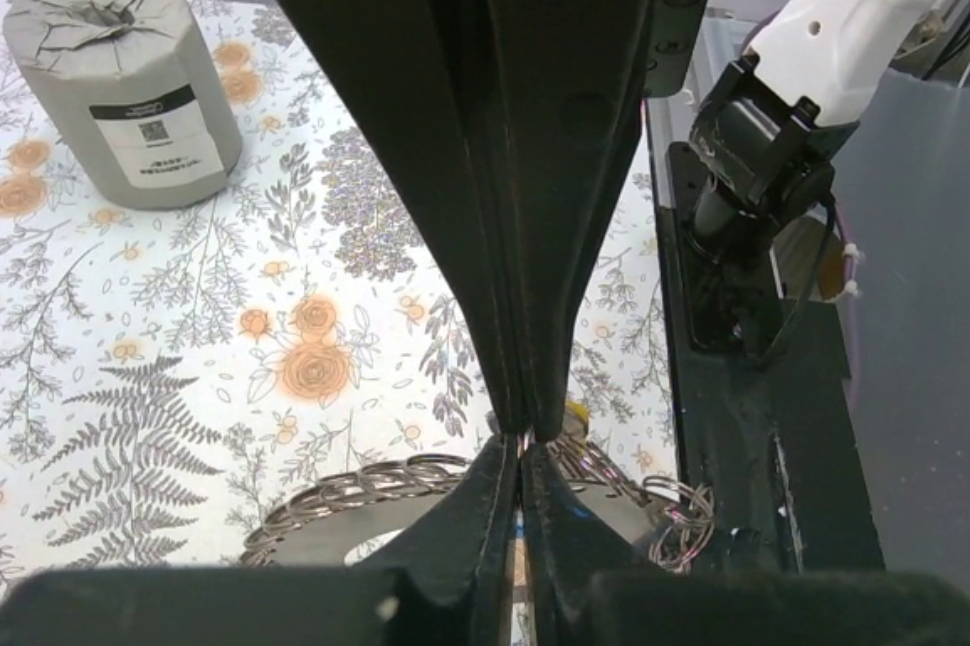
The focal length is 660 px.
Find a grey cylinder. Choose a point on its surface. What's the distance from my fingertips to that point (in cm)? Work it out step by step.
Where the fingertips would meet: at (518, 454), depth: about 14.9 cm
Grey cylinder: at (106, 44), depth: about 38.9 cm
Forward = object depth - fingertip depth = 38.9 - 14.9 = 24.0 cm
Right of the fingertips: about -24.8 cm
Down from the fingertips: about -21.5 cm
Total distance = sqrt(forward^2 + right^2 + down^2) = sqrt(24.0^2 + (-24.8)^2 + (-21.5)^2) = 40.7 cm
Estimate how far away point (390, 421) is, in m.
0.415
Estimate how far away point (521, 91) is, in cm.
9.2
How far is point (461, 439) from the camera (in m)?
0.414
